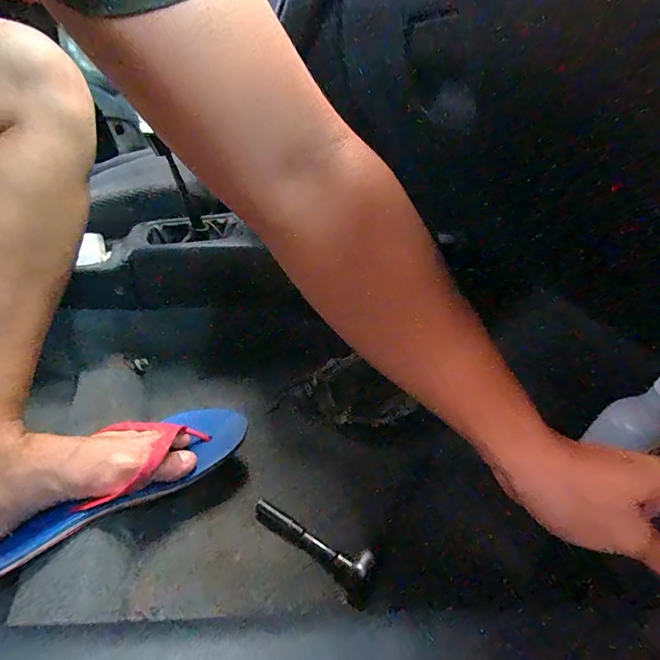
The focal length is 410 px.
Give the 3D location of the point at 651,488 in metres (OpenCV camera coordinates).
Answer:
(0.196, 0.097, 0.253)

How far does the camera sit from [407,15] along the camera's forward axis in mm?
441

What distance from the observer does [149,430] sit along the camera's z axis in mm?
499

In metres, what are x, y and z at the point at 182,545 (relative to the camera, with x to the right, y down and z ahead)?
(-0.160, 0.234, 0.449)

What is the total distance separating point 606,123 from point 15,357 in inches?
22.41

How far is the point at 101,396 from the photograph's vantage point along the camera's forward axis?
62.3 centimetres

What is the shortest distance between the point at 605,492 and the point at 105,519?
0.445 metres

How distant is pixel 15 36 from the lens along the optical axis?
0.388 meters

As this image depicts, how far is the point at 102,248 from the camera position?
0.690m

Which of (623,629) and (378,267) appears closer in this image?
(378,267)

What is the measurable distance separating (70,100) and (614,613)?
720mm

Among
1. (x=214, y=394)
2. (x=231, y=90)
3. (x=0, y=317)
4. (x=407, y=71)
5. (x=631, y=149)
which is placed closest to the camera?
(x=231, y=90)

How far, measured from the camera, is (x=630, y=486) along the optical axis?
0.836 feet

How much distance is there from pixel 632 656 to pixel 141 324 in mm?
710

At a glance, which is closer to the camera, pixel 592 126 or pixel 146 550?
pixel 592 126

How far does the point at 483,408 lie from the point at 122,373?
0.563 metres

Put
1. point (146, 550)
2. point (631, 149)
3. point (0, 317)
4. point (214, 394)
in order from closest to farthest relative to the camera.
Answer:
point (631, 149) < point (0, 317) < point (146, 550) < point (214, 394)

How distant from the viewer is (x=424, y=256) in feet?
0.876

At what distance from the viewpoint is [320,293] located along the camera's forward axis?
0.932ft

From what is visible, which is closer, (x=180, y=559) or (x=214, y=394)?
(x=180, y=559)

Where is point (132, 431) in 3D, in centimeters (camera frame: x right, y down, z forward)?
(-23.4, 12.1, 49.2)

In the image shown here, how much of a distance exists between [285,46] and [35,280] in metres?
0.336

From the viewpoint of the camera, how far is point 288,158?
0.827 feet
